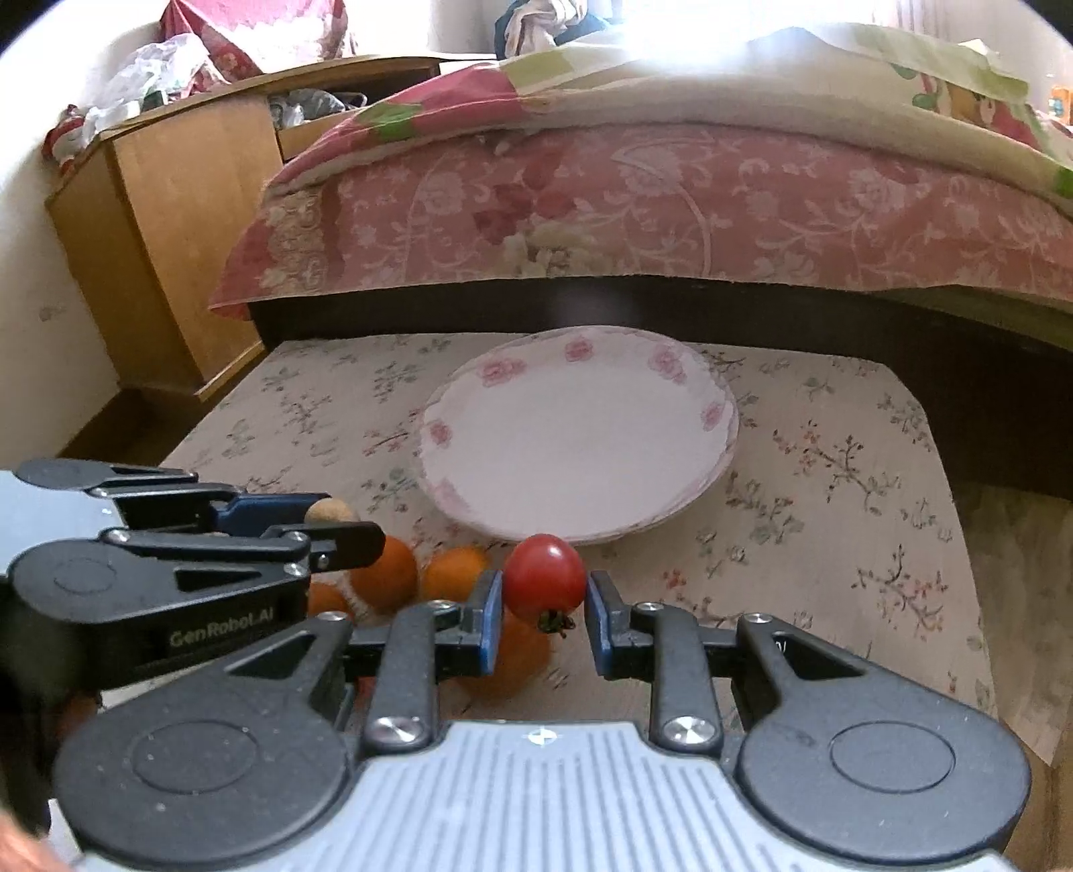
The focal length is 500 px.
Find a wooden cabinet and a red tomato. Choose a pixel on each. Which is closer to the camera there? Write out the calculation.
Wooden cabinet: at (167, 242), depth ~ 59.9 cm
Red tomato: at (544, 577), depth ~ 13.7 cm
Depths: 13.7 < 59.9
Answer: red tomato
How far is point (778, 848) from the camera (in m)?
0.035
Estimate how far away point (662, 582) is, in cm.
22.5
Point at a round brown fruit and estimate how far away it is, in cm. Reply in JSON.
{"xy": [329, 510], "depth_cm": 19.1}
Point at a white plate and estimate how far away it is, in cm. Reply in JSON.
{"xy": [442, 437], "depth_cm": 29.5}
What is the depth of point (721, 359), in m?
0.340
